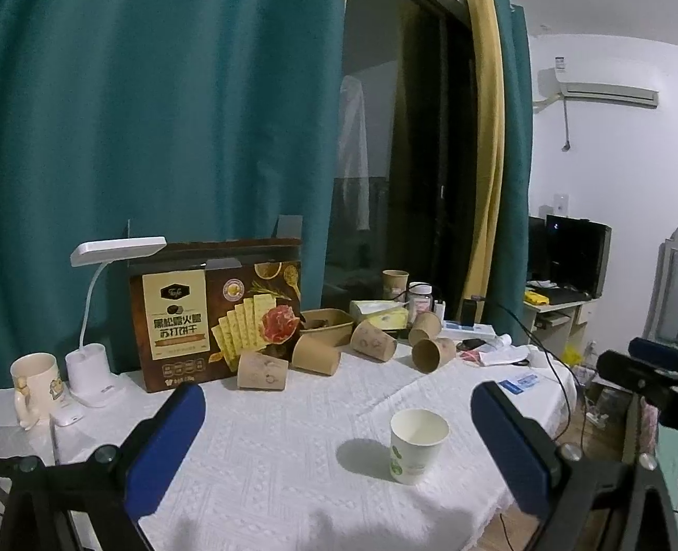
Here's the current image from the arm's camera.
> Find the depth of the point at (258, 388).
about 21.3 inches
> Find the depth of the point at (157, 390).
about 19.0 inches
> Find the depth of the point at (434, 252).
about 53.5 inches
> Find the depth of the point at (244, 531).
about 9.7 inches
